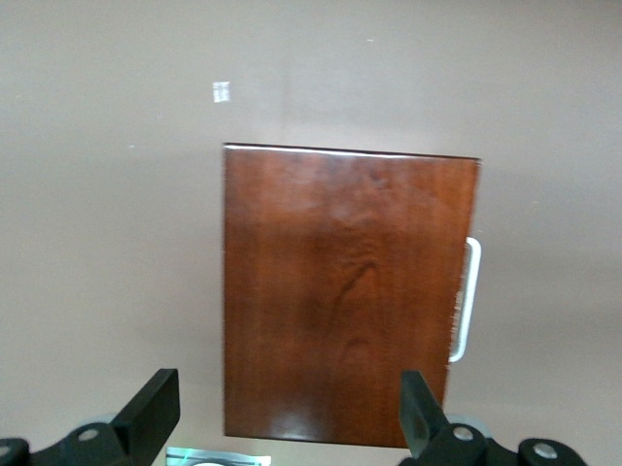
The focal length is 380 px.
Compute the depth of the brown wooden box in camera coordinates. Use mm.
Around 399mm.
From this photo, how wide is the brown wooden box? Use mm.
Around 248mm.
